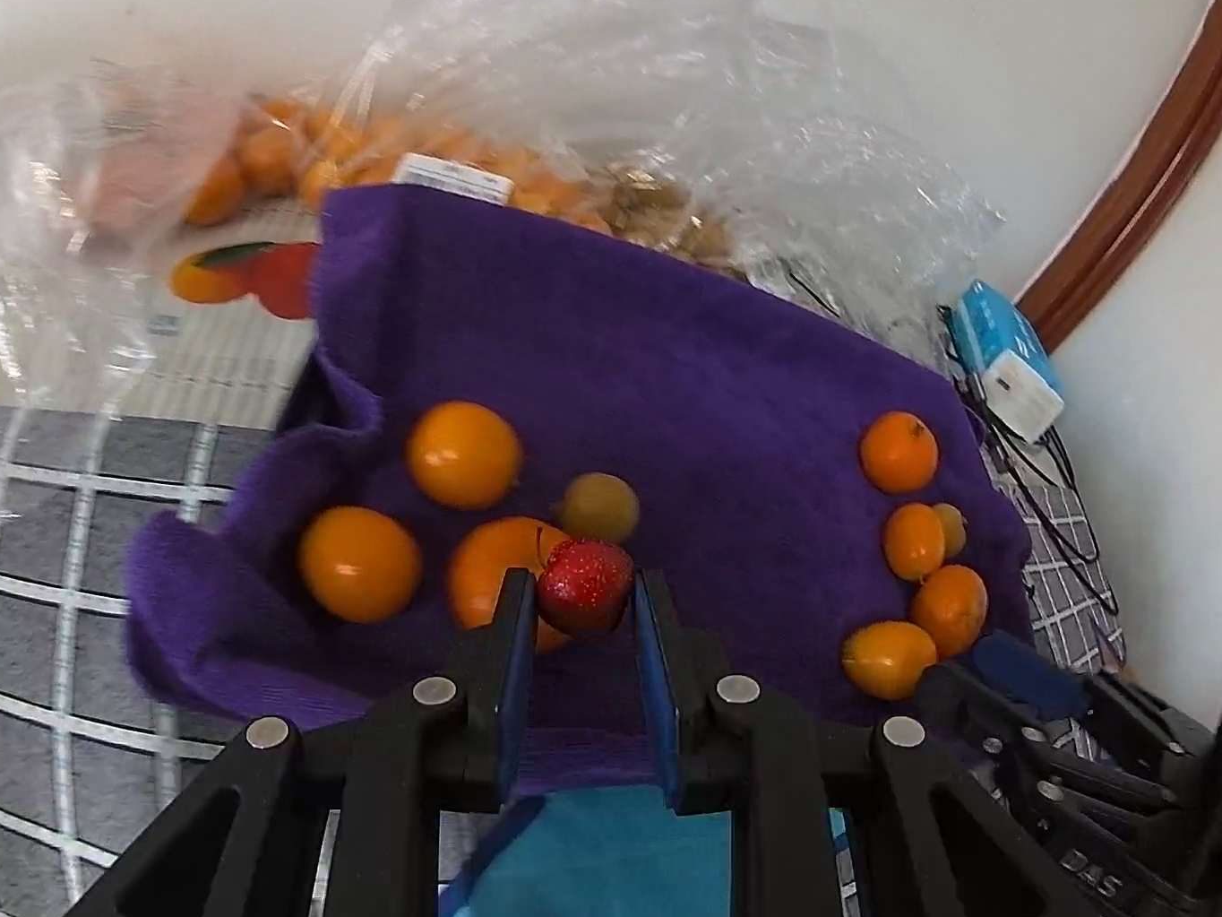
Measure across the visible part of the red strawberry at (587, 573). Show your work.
Physical size ~ 2.1 cm
Opposite edges: (569, 636), (598, 540)
Size in the image = sqrt((598 - 569)**2 + (636 - 540)**2) = 100 px
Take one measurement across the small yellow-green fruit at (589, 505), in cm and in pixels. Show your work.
Physical size ~ 2.6 cm
Opposite edges: (561, 500), (639, 515)
Size in the image = sqrt((639 - 561)**2 + (515 - 500)**2) = 79 px
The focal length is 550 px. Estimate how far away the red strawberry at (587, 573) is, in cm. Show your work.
Distance from the camera = focal length * physical size / size in the image = 550 * 2.1 / 100 = 11.6 cm
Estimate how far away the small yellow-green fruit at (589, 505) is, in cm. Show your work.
Distance from the camera = focal length * physical size / size in the image = 550 * 2.6 / 79 = 18.1 cm
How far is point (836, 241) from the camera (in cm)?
32.1
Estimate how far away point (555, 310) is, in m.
0.234
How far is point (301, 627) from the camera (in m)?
0.123
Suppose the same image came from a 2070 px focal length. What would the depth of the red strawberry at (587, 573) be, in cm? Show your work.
Distance from the camera = focal length * physical size / size in the image = 2070 * 2.1 / 100 = 43.5 cm
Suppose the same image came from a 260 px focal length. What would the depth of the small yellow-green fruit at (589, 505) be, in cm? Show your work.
Distance from the camera = focal length * physical size / size in the image = 260 * 2.6 / 79 = 8.6 cm
